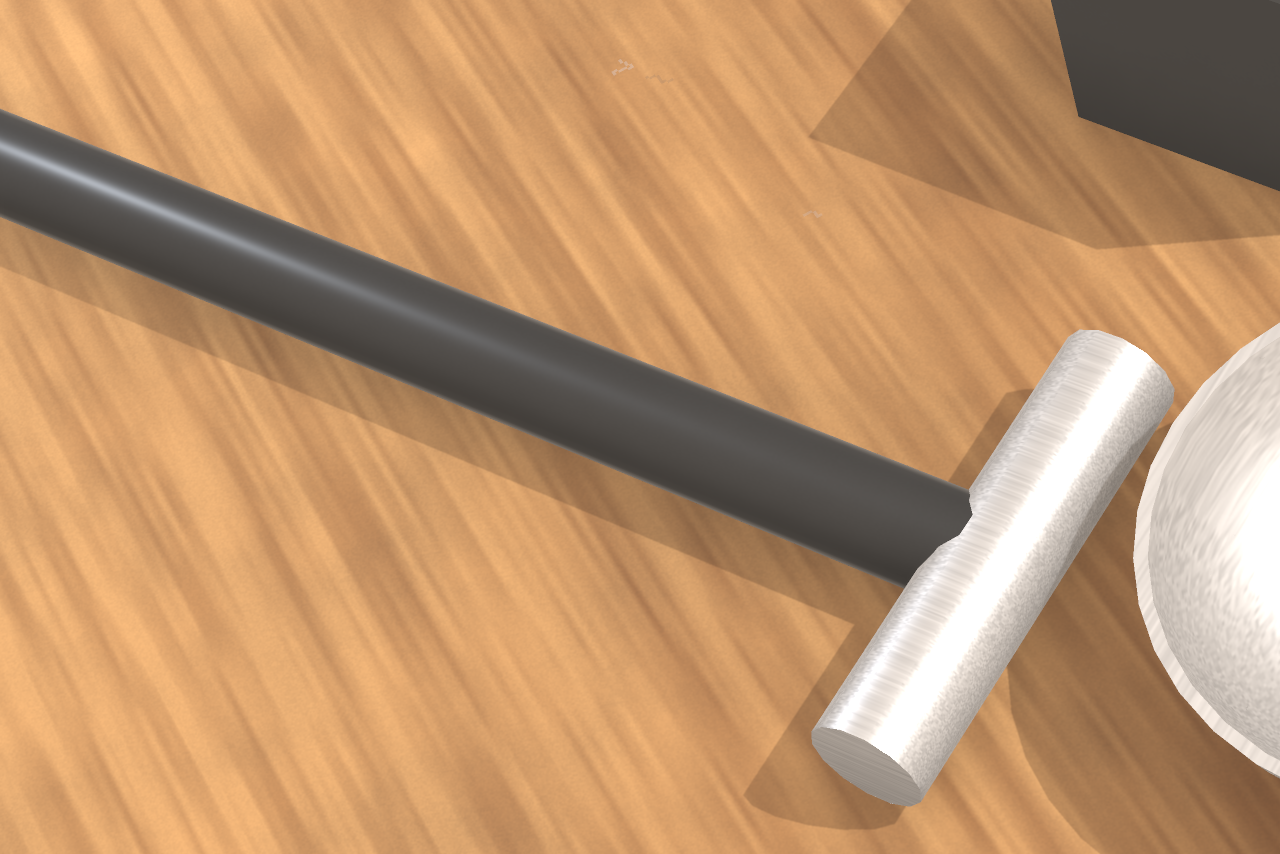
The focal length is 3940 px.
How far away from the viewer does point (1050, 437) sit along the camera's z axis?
84.1 centimetres

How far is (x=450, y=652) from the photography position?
879 millimetres

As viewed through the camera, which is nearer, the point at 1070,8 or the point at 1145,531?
the point at 1145,531

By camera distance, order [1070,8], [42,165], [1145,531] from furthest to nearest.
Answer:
[42,165]
[1070,8]
[1145,531]

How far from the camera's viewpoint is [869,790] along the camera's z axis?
83.1cm

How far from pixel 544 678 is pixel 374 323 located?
0.319 ft

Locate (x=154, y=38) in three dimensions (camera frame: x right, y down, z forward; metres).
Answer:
(-0.125, -0.100, 1.010)

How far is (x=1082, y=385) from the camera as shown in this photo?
2.779 ft

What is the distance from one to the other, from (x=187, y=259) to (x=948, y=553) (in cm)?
21.2

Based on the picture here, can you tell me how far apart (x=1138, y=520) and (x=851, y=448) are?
0.074m

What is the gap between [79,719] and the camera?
2.931ft

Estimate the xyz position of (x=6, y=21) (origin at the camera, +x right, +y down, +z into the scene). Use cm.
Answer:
(-16.5, -10.6, 102.7)

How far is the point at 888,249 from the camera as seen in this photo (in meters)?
0.914

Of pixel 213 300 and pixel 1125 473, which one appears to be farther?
pixel 213 300

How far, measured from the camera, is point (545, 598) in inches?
34.70

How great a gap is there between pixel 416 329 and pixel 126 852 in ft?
0.446

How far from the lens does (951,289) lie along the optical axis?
903 millimetres

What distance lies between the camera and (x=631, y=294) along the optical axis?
0.925m

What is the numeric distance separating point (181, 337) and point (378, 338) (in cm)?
6.6

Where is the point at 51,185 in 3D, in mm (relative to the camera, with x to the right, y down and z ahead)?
(-143, -59, 956)

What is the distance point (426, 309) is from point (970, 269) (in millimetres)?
125

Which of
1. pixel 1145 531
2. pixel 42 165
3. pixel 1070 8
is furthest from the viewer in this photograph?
pixel 42 165

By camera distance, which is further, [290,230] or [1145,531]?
[290,230]
